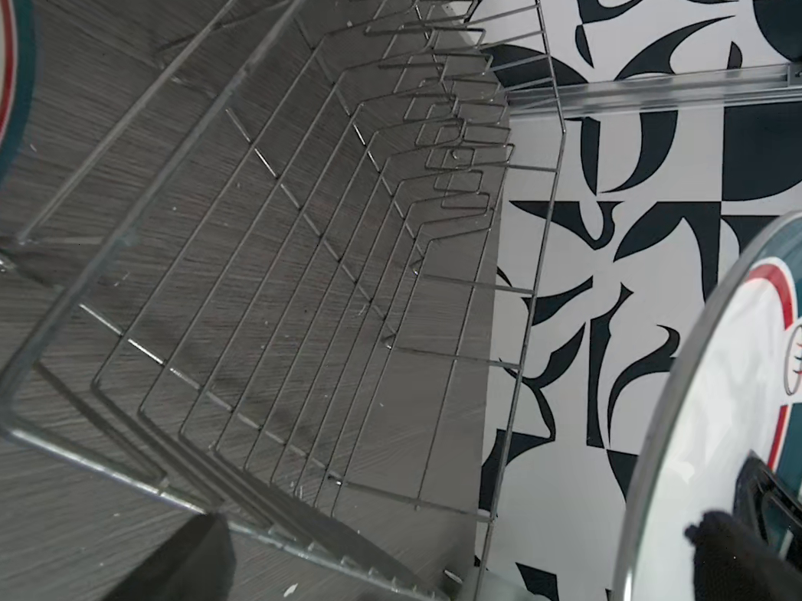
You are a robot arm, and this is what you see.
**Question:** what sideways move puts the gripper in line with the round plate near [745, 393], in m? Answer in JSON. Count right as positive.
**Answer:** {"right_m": 0.120}

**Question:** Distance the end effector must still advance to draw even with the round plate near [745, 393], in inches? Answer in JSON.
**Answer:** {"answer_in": 3.9}

